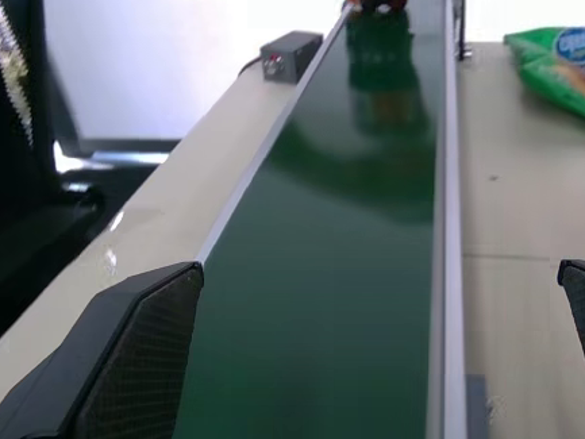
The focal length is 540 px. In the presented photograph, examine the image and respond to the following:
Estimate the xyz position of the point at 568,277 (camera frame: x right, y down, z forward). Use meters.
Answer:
(0.052, 0.011, 0.097)

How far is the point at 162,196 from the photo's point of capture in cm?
38.8

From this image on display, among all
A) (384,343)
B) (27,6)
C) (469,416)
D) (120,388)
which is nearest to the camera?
(120,388)

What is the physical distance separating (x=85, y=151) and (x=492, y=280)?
0.963 meters

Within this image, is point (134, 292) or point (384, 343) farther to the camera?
point (384, 343)

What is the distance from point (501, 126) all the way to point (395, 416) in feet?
1.135

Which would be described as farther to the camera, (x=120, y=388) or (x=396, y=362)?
(x=396, y=362)

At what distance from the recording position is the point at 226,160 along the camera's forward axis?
0.421 meters

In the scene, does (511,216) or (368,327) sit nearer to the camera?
(368,327)

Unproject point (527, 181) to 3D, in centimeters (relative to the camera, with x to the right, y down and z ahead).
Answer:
(15.8, -2.5, 34.9)

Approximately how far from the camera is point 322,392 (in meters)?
0.142

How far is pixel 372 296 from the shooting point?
6.69 inches

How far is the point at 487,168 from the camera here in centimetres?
36.9

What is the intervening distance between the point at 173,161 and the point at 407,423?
33.7 centimetres

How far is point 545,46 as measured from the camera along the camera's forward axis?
1.643ft

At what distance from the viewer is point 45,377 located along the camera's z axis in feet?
0.212

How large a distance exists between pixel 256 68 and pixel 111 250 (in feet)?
1.057

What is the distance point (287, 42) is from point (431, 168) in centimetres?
35.0

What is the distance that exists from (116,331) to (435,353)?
103mm

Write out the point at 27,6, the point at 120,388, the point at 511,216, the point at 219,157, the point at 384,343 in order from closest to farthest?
the point at 120,388
the point at 384,343
the point at 511,216
the point at 219,157
the point at 27,6

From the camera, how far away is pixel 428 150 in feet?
0.821

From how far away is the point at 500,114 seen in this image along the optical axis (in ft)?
1.445

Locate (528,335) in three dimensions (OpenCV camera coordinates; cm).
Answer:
(10.8, 5.3, 23.5)
